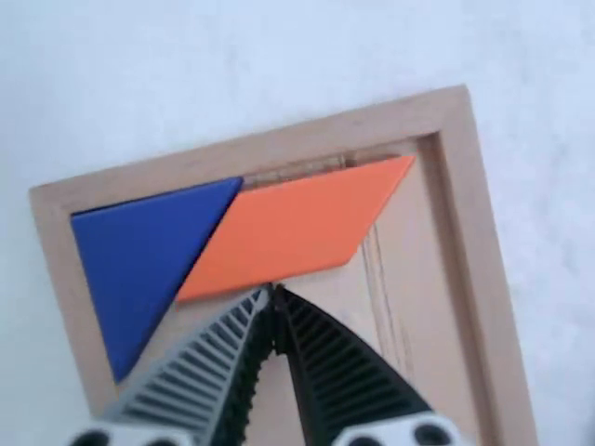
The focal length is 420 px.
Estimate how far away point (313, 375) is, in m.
0.096
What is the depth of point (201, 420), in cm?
8.3
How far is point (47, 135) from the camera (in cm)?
12.2
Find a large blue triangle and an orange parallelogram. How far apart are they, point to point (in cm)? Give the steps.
Large blue triangle: at (139, 246), depth ≈ 12.2 cm
Orange parallelogram: at (300, 227), depth ≈ 12.0 cm
Difference across the image ≈ 4.7 cm
Depth difference = 12.2 - 12.0 = 0.2 cm
Total distance = √(difference across the image² + depth difference²) = √(4.7² + 0.2²) = 4.7 cm
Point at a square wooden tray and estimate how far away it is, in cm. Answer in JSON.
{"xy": [422, 292], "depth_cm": 12.5}
